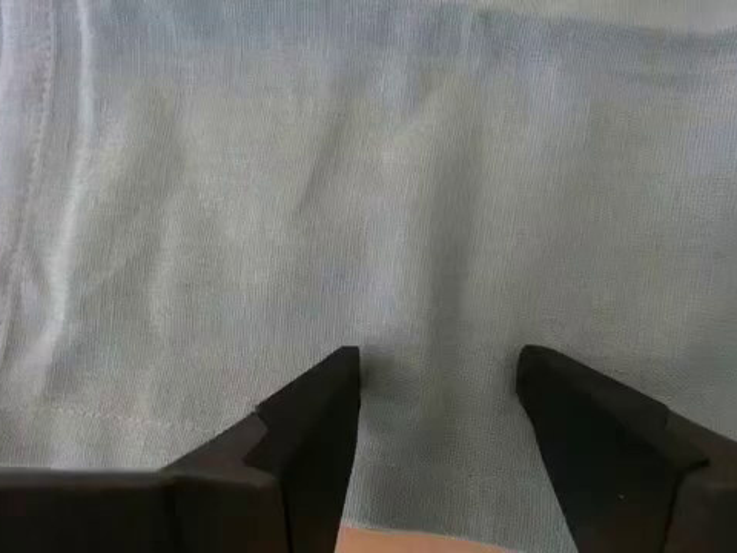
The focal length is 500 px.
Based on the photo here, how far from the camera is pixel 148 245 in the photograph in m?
0.12

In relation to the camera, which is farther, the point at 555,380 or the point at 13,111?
the point at 13,111

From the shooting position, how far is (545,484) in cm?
10.3

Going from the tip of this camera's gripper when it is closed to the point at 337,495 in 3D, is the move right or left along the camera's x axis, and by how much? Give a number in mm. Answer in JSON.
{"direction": "left", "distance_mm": 22}

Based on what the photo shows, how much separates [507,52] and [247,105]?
0.200 feet

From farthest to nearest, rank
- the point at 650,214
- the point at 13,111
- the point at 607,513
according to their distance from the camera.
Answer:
the point at 13,111
the point at 650,214
the point at 607,513

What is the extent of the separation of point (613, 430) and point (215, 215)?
0.308ft

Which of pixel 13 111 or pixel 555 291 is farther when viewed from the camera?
pixel 13 111

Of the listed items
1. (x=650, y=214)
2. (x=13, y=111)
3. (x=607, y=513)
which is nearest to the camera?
(x=607, y=513)

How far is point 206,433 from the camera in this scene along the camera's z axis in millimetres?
115

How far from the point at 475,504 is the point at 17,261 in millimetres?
122

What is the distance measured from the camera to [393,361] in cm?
10.9

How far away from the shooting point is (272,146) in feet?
0.39

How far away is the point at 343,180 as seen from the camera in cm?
11.4

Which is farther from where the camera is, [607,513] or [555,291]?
[555,291]

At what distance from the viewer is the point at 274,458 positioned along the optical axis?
61mm

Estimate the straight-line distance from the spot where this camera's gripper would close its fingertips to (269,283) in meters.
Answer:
0.04

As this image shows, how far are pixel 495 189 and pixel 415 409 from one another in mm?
51

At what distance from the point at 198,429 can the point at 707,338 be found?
11.3 centimetres

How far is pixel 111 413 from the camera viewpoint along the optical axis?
0.12 m

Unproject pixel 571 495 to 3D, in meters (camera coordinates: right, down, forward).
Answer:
(0.035, 0.038, 0.082)

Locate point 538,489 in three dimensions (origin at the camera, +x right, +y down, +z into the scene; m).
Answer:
(0.036, 0.045, 0.103)

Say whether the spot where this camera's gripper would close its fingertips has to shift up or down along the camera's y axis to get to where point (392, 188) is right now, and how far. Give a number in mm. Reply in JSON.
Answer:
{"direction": "up", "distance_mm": 40}

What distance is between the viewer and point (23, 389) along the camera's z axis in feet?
0.40

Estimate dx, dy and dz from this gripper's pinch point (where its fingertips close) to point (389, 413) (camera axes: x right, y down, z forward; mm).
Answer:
(-12, 10, 0)

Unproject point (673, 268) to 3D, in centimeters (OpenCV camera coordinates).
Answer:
(6.5, -0.2, 10.2)
